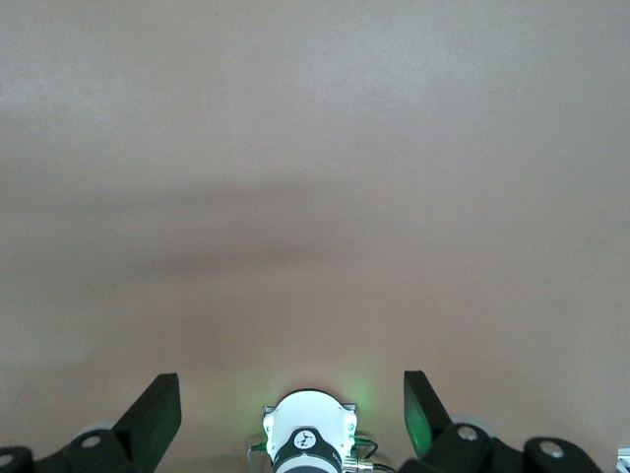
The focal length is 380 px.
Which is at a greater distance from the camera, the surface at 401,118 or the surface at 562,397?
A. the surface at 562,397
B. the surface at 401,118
A.
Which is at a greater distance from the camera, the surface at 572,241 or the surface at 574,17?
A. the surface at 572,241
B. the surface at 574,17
A.
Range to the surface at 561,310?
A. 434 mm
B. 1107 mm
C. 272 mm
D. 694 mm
D.
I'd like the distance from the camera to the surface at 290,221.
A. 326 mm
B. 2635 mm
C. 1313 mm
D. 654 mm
D.
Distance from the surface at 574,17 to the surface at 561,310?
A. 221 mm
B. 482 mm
B.
